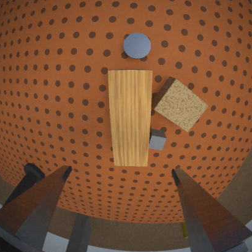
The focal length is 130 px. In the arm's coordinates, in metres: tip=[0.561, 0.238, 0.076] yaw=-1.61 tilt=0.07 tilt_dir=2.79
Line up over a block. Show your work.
Block: pixel (130, 115)
Spot straight below the gripper: (128, 116)
Gap right in the image ~ 0.003 m
Gap up in the image ~ 0.001 m
Image right, in the arm's axes = (cos(yaw), sin(yaw)) = (cos(-1.61), sin(-1.61)) = (-0.039, -0.999)
Image up, in the arm's axes = (-sin(yaw), cos(yaw)) = (0.999, -0.039)
Move = gap right * image right + gap up * image up = 0.003 * (-0.039, -0.999) + 0.001 * (0.999, -0.039) = (0.001, -0.003) m
New position = tip + move = (0.561, 0.238) + (0.001, -0.003) = (0.562, 0.235) m
Length of the move = sqrt(0.001**2 + (-0.003)**2) = 0.003 m
Lined up to begin with (within 0.02 m)? 0.003 < 0.02, so yes
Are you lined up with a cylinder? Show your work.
Cylinder: pixel (137, 45)
Spot straight below the gripper: (128, 116)
Gap right in the image ~ 0.012 m
Gap up in the image ~ 0.109 m
Image right, in the arm's axes = (cos(yaw), sin(yaw)) = (cos(-1.61), sin(-1.61)) = (-0.039, -0.999)
Image up, in the arm's axes = (-sin(yaw), cos(yaw)) = (0.999, -0.039)
Move = gap right * image right + gap up * image up = 0.012 * (-0.039, -0.999) + 0.109 * (0.999, -0.039) = (0.108, -0.016) m
New position = tip + move = (0.561, 0.238) + (0.108, -0.016) = (0.669, 0.222) m
Length of the move = sqrt(0.108**2 + (-0.016)**2) = 0.109 m
Lined up (within 0.02 m)? 0.109 >= 0.02, so no
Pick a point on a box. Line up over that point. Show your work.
Box: pixel (178, 104)
Spot straight below the gripper: (128, 116)
Gap right in the image ~ 0.083 m
Gap up in the image ~ 0.013 m
Image right, in the arm's axes = (cos(yaw), sin(yaw)) = (cos(-1.61), sin(-1.61)) = (-0.039, -0.999)
Image up, in the arm's axes = (-sin(yaw), cos(yaw)) = (0.999, -0.039)
Move = gap right * image right + gap up * image up = 0.083 * (-0.039, -0.999) + 0.013 * (0.999, -0.039) = (0.010, -0.083) m
New position = tip + move = (0.561, 0.238) + (0.010, -0.083) = (0.571, 0.155) m
Length of the move = sqrt(0.010**2 + (-0.083)**2) = 0.084 m
Lined up to begin with (within 0.02 m)? 0.084 >= 0.02, so no
